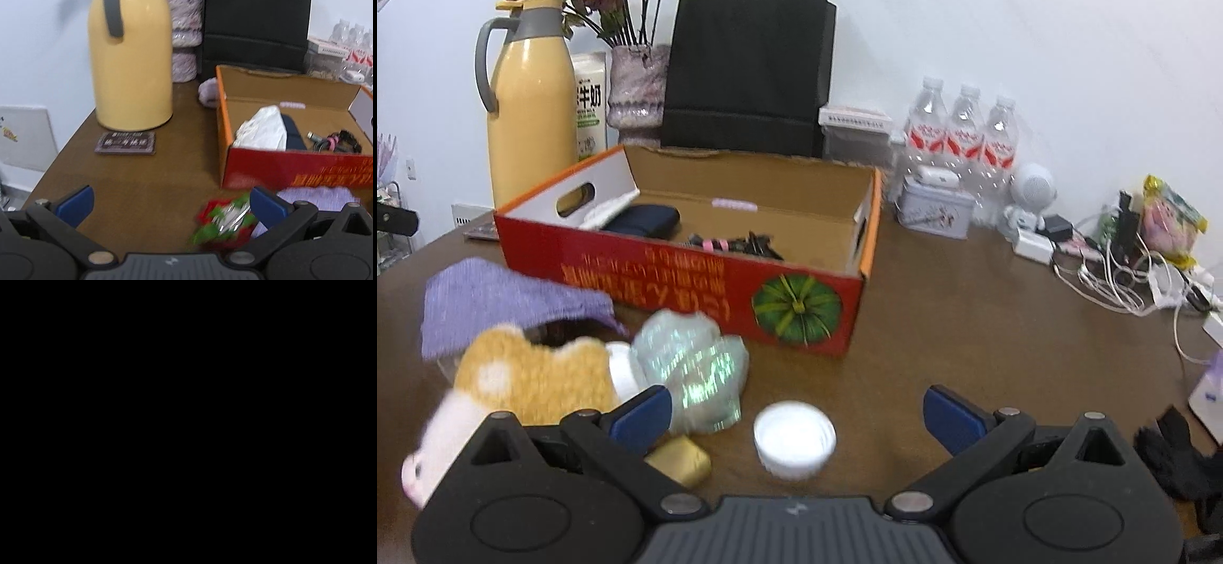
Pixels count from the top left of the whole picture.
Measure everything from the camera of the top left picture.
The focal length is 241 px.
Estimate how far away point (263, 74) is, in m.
0.409
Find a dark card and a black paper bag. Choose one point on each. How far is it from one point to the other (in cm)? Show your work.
Dark card: at (125, 143), depth ≈ 35.3 cm
Black paper bag: at (258, 10), depth ≈ 47.5 cm
Gap across the image ≈ 39.7 cm
Depth gap = 47.5 − 35.3 = 12.2 cm
Straight-line distance = √(gap across the image² + depth gap²) = √(39.7² + 12.2²) = 41.5 cm
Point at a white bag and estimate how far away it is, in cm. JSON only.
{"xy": [264, 128], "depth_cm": 31.8}
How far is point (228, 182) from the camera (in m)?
0.269
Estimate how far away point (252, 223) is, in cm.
19.9
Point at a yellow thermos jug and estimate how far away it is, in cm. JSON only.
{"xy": [133, 42], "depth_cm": 31.6}
